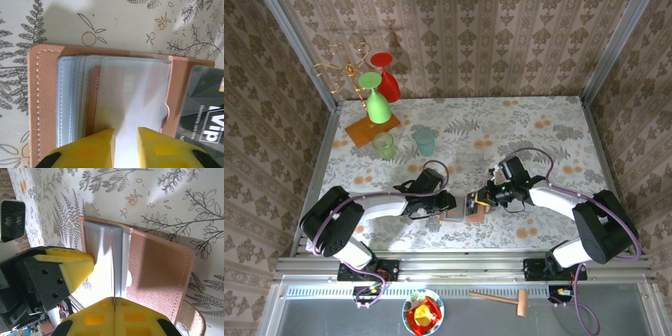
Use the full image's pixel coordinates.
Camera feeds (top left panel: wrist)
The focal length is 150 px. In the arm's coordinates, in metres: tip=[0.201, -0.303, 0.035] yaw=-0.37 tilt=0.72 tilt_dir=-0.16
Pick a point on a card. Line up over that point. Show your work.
Card: pixel (208, 111)
Spot straight below the gripper: (119, 130)
Offset right in the image ≈ 0.062 m
Offset up in the image ≈ 0.003 m
Image right, in the arm's axes = (cos(yaw), sin(yaw)) = (cos(-0.37), sin(-0.37)) = (0.932, -0.362)
Image up, in the arm's axes = (-sin(yaw), cos(yaw)) = (0.362, 0.932)
Move = offset right · image right + offset up · image up = 0.062 · (0.932, -0.362) + 0.003 · (0.362, 0.932) = (0.059, -0.020) m
New position = tip + move = (0.201, -0.303) + (0.059, -0.020) = (0.260, -0.323) m
Distance to move = √(0.059² + (-0.020)²) = 0.062 m
Lined up before the move (within 0.02 m)? 0.062 ≥ 0.02, so no
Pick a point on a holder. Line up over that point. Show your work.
Holder: pixel (42, 103)
Spot straight below the gripper: (119, 130)
Offset right in the image ≈ -0.040 m
Offset up in the image ≈ 0.029 m
Image right, in the arm's axes = (cos(yaw), sin(yaw)) = (cos(-0.37), sin(-0.37)) = (0.932, -0.362)
Image up, in the arm's axes = (-sin(yaw), cos(yaw)) = (0.362, 0.932)
Move = offset right · image right + offset up · image up = -0.040 · (0.932, -0.362) + 0.029 · (0.362, 0.932) = (-0.027, 0.042) m
New position = tip + move = (0.201, -0.303) + (-0.027, 0.042) = (0.174, -0.261) m
Distance to move = √((-0.027)² + 0.042²) = 0.050 m
Lined up before the move (within 0.02 m)? 0.050 ≥ 0.02, so no
